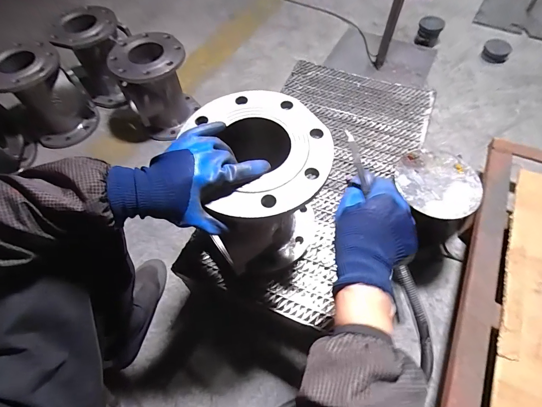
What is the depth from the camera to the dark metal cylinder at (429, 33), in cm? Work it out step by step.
Opposite edges: (433, 16), (425, 46)
Actual span across the view ≈ 12.0 cm
Apparent span = √((433 - 425)² + (46 - 16)²) = 31 px
Focal length ≈ 310 px
Depth = focal length · actual span / apparent span = 310 · 12.0 / 31 = 120.0 cm
